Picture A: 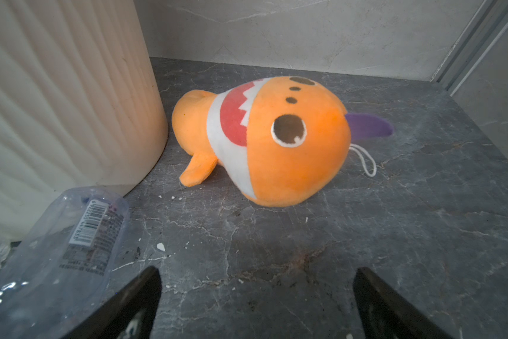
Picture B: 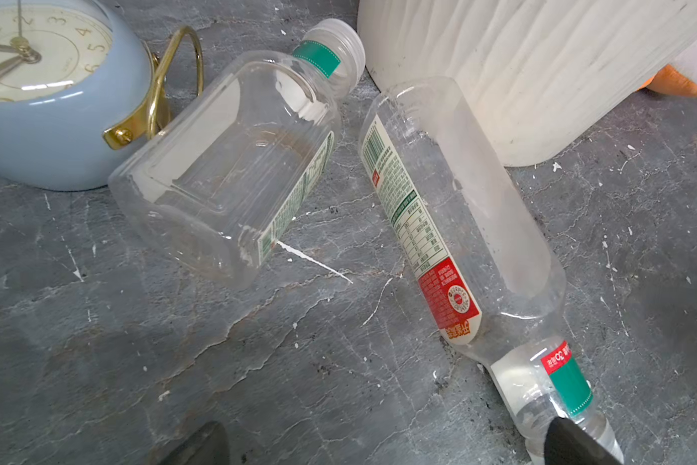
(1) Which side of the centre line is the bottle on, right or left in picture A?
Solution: left
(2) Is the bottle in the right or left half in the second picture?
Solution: right
